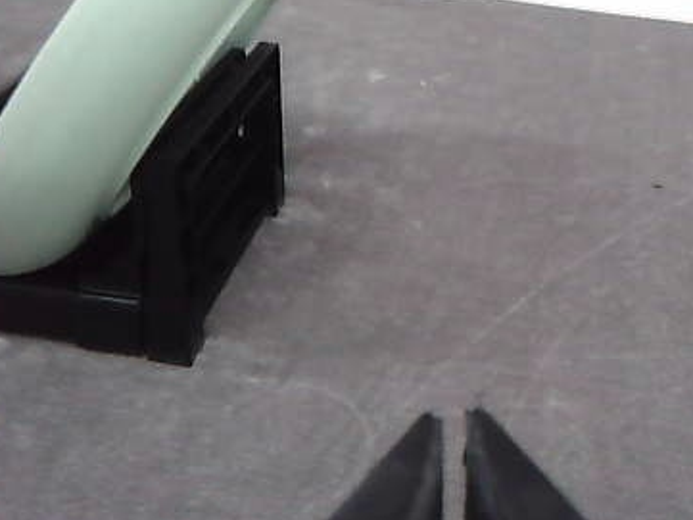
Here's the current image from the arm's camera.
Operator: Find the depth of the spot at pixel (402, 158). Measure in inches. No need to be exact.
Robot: 18 in
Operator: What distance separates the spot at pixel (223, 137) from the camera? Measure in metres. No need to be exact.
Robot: 0.31 m
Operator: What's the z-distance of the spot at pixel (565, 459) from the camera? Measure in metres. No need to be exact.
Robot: 0.28 m
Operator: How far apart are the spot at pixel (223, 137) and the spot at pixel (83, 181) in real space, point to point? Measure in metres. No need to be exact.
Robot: 0.07 m
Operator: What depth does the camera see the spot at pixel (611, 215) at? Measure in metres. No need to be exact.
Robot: 0.41 m
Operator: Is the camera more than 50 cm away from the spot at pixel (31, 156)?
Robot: No
